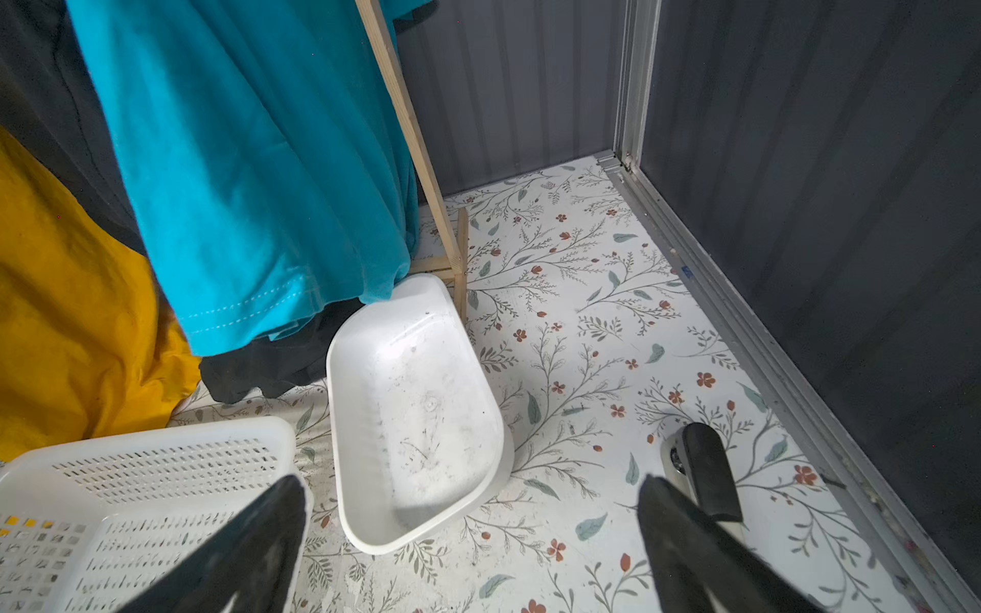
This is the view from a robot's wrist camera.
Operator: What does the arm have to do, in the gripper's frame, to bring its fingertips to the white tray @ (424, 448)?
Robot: left: 2.3 inches; down: 8.1 inches; forward: 7.8 inches
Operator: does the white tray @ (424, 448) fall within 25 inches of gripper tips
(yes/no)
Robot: yes
